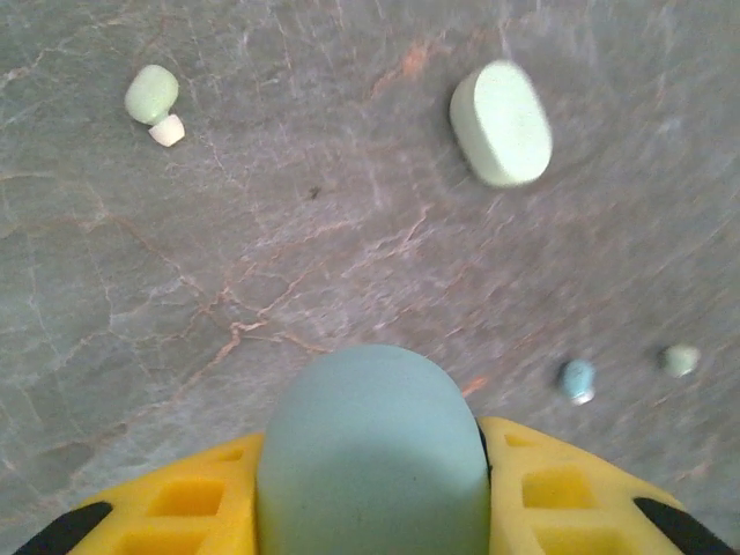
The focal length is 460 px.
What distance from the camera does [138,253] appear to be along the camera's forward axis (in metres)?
0.172

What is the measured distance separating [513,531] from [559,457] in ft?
0.068

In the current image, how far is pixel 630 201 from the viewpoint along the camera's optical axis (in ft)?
0.968

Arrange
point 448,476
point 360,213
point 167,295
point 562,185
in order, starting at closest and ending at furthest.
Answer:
point 448,476
point 167,295
point 360,213
point 562,185

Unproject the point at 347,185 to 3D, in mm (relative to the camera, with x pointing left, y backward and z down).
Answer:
(8, -208, -43)

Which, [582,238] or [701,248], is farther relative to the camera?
[701,248]

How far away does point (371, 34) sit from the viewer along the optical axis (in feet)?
0.692

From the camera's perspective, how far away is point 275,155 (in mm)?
194

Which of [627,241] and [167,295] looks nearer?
[167,295]

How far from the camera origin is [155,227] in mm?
174

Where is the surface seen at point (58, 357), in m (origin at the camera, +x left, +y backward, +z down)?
(0.110, -0.162, 0.029)

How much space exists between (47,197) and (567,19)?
0.283 m

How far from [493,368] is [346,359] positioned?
0.625ft

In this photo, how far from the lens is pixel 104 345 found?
0.168 metres

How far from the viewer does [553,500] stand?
0.224ft

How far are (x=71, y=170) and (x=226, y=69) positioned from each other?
71 millimetres

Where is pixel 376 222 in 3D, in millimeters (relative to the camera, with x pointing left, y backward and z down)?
(-6, -215, -26)

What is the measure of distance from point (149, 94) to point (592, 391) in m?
0.288

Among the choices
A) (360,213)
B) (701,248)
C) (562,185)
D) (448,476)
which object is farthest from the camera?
(701,248)

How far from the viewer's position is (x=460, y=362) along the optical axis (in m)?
0.240

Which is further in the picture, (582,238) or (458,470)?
(582,238)

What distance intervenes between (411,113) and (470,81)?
3.1 centimetres

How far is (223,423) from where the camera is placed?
188mm
